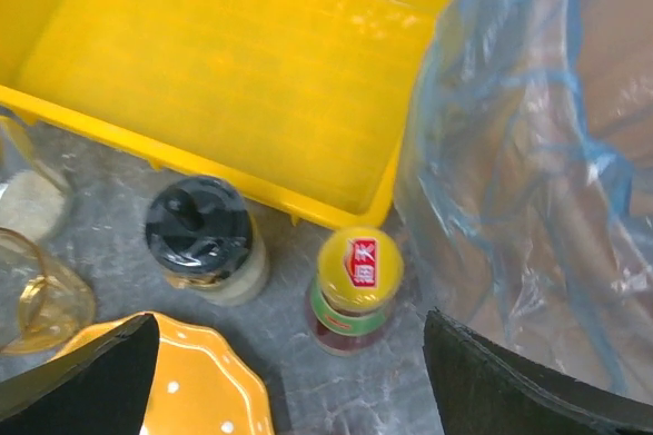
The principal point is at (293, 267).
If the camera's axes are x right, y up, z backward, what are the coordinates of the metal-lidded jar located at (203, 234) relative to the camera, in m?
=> [-0.051, 0.019, -0.273]
